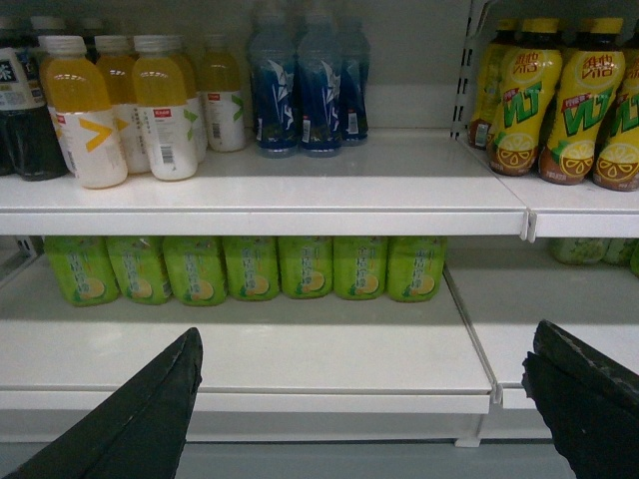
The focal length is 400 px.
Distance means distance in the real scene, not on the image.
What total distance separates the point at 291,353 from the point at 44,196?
0.418 metres

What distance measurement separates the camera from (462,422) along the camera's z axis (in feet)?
2.148

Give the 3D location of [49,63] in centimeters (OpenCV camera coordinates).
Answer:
(-36.5, -24.2, 52.5)

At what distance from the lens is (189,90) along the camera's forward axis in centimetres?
55.4

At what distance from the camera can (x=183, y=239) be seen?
26.18 inches

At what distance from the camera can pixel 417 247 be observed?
0.685 m

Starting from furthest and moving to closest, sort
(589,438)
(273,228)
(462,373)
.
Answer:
(462,373)
(273,228)
(589,438)

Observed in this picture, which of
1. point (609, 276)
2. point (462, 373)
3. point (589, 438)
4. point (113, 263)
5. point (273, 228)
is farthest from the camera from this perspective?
point (609, 276)

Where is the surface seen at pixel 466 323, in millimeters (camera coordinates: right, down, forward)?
(248, 137, 703)

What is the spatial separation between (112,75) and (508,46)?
0.585 m

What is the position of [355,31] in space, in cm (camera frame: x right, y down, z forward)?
(4.9, -35.4, 65.4)

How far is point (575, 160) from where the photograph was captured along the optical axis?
543 mm

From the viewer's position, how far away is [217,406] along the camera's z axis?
587mm

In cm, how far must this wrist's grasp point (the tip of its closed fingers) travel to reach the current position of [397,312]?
64.5

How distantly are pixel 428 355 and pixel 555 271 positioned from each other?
389 mm

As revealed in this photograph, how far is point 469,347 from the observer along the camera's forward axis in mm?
654

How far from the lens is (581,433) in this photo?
8.1 centimetres

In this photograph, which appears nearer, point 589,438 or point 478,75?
point 589,438

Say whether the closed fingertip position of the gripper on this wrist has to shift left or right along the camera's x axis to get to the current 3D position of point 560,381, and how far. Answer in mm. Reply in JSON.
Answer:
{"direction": "right", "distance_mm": 42}

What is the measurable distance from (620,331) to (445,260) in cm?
33.0

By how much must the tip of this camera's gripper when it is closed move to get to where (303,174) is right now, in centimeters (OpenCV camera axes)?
(-4.4, -13.2, 50.2)

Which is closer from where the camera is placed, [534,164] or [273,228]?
[273,228]

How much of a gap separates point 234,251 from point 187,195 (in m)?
0.177

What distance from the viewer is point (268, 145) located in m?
0.666

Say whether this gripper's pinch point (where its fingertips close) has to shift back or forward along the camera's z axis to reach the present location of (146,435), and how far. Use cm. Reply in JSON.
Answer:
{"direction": "back", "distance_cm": 2.9}

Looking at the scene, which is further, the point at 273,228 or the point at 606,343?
the point at 606,343

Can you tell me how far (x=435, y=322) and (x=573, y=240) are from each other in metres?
0.366
